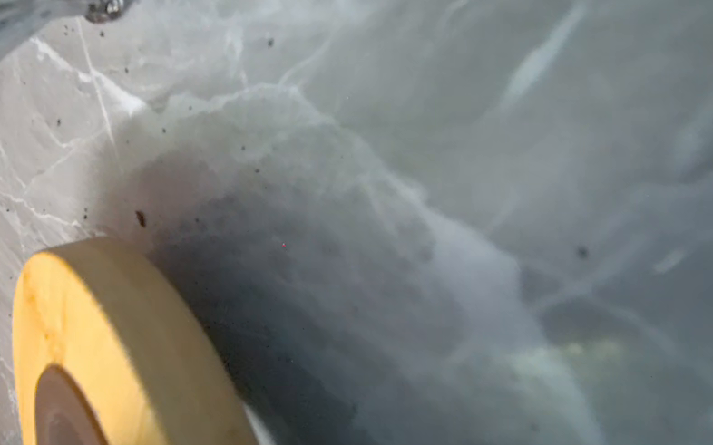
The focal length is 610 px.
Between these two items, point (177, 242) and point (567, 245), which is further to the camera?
point (177, 242)

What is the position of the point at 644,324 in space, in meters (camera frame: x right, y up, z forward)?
(0.028, -0.009, 0.070)

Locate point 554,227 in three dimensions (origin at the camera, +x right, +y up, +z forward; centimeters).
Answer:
(2.0, 0.0, 7.3)

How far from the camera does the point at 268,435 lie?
0.371ft

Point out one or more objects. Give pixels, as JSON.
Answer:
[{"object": "wooden ring", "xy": [198, 413]}]

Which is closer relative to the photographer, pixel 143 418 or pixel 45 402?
pixel 143 418

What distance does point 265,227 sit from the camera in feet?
0.332

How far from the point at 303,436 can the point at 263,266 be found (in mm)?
28

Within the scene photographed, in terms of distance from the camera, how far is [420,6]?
0.076 m

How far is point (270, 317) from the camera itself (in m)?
0.105

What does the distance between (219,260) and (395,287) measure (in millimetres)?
38

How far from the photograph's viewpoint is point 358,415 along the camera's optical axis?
0.322 feet

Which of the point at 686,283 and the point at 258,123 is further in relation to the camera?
the point at 258,123

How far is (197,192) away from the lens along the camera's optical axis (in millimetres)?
110

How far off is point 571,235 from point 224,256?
59 mm

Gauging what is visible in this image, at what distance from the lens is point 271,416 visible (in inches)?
4.38

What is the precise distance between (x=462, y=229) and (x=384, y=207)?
0.037 feet

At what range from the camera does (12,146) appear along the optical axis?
159mm
